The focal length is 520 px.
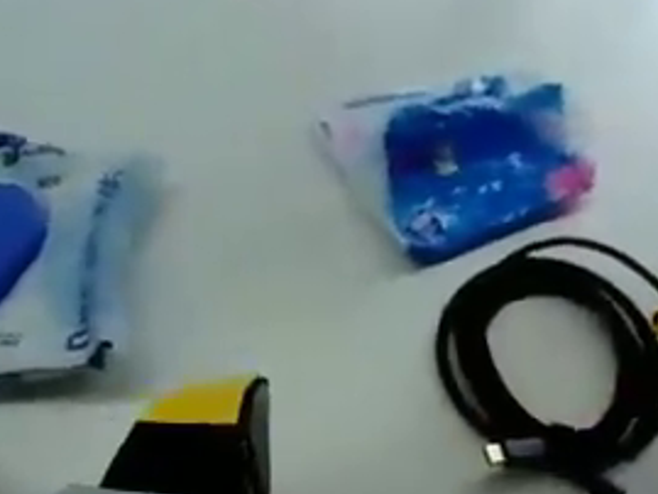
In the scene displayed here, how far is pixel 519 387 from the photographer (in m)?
0.20

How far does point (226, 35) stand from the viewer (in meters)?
0.32

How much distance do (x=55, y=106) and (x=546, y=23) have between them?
0.40 meters

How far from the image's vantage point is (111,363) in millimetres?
190

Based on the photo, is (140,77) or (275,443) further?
(140,77)

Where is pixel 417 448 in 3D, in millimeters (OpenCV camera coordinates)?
(29, 77, 184)

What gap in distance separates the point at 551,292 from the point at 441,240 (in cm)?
5.9

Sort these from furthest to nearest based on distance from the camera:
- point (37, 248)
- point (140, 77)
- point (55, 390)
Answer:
1. point (140, 77)
2. point (37, 248)
3. point (55, 390)

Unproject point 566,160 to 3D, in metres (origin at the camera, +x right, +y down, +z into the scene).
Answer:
(0.135, -0.048, 0.271)

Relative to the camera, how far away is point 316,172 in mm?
260

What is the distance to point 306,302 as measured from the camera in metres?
0.22

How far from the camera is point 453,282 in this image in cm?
23.1

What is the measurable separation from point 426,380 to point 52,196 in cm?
18.4

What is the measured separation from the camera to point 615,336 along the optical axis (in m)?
0.21

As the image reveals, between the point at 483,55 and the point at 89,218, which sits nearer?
the point at 89,218

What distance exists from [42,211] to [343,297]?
0.14 meters

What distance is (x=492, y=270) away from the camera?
0.22m

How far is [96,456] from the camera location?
0.17m

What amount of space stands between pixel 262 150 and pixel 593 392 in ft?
0.65

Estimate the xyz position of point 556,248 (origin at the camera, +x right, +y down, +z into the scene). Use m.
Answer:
(0.115, 0.003, 0.248)

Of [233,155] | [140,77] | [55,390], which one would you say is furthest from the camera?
[140,77]

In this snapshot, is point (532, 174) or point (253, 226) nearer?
point (253, 226)

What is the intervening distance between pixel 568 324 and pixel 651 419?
0.200 feet
